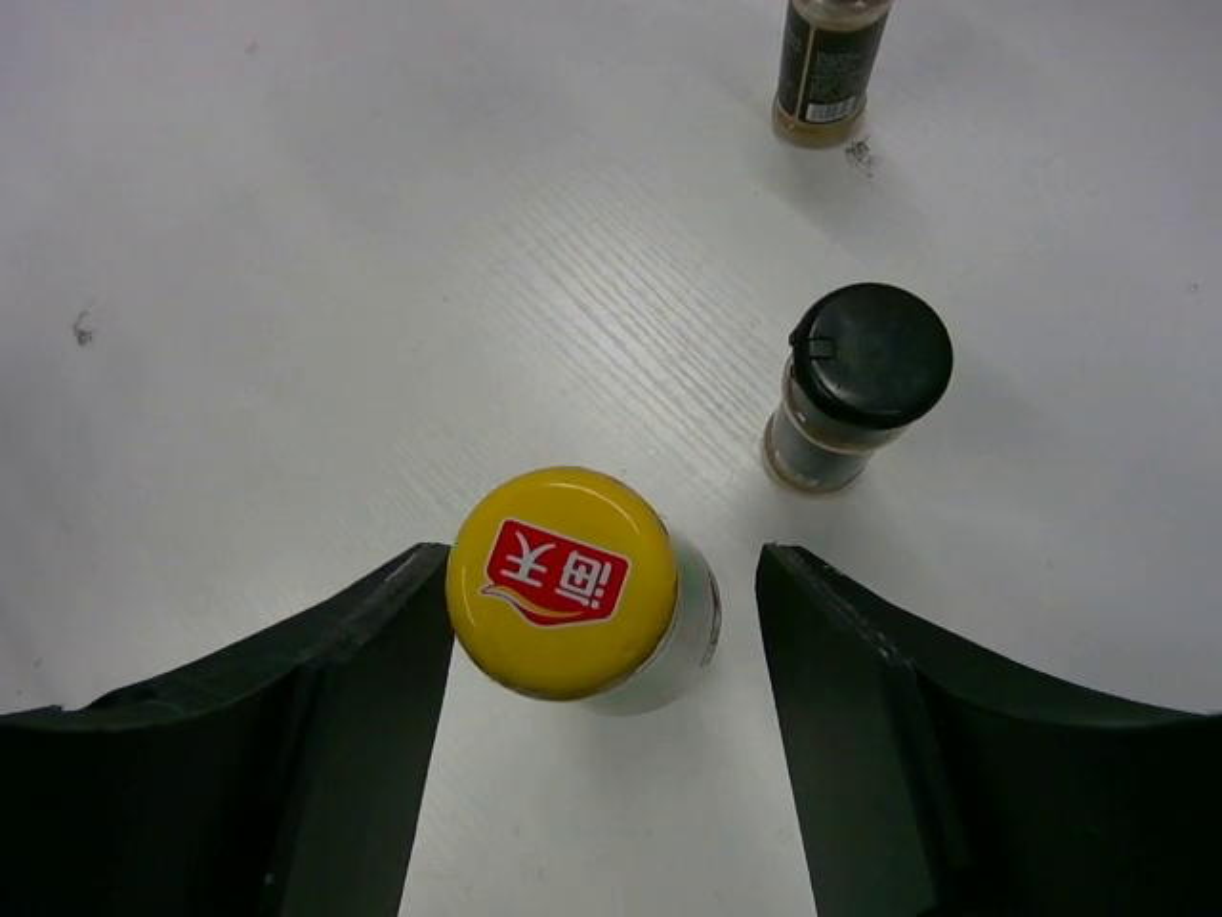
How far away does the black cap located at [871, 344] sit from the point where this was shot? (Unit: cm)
It's 19.3 cm away.
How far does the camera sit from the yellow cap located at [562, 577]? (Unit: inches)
Estimated at 4.2 in.
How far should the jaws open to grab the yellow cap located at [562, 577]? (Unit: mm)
That'd be about 33 mm.
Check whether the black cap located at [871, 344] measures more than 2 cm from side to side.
Yes.
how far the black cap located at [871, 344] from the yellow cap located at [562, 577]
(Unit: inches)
Best guess: 4.8 in.
